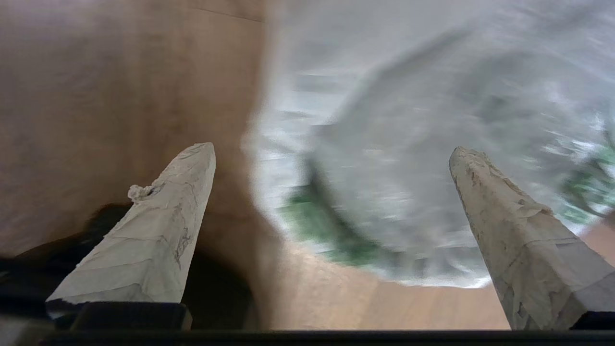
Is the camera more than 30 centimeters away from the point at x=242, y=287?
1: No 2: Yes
2

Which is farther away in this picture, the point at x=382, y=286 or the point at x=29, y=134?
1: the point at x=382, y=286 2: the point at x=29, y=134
1

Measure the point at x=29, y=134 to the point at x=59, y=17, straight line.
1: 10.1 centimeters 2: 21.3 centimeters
2

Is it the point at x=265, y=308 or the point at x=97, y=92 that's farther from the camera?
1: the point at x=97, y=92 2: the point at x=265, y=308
2

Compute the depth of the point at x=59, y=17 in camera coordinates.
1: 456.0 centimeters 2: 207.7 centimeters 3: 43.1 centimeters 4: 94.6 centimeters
3

